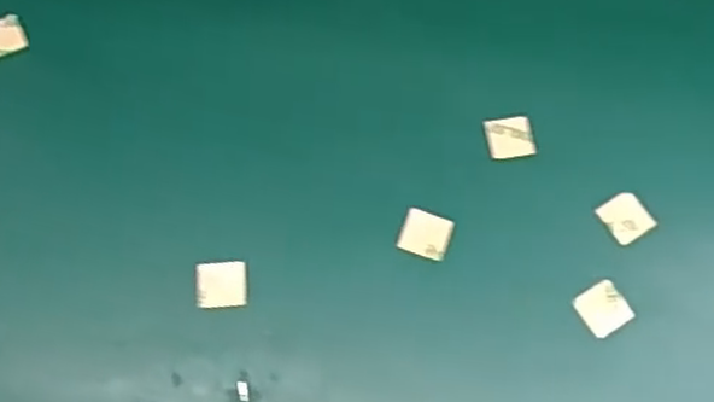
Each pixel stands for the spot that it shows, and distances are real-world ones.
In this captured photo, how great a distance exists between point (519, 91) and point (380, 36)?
0.058m

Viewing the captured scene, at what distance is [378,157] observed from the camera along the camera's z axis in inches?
12.64

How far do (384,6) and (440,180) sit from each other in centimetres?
7.8

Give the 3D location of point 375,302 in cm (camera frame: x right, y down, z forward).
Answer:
(0.6, 3.5, 30.2)

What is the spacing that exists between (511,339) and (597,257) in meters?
0.044

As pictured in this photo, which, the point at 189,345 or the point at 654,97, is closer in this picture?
the point at 189,345

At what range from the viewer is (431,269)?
0.307 metres

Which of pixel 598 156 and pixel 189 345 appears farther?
pixel 598 156

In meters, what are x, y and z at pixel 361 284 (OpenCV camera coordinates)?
(0.001, 0.029, 0.304)

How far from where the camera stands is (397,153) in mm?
322

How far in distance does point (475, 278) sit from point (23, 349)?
155 mm

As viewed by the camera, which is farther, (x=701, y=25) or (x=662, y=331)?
(x=701, y=25)

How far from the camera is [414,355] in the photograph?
0.297 meters

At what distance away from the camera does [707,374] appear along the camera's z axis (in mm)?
296

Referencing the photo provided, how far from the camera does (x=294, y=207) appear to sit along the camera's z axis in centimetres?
31.3

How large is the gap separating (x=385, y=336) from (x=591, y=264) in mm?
77

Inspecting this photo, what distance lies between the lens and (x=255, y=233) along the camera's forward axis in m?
0.309

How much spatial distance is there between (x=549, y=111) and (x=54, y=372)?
0.198m

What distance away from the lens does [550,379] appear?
29.5 cm

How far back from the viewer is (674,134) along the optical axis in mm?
326

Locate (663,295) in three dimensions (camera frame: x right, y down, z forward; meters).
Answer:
(0.107, 0.032, 0.305)
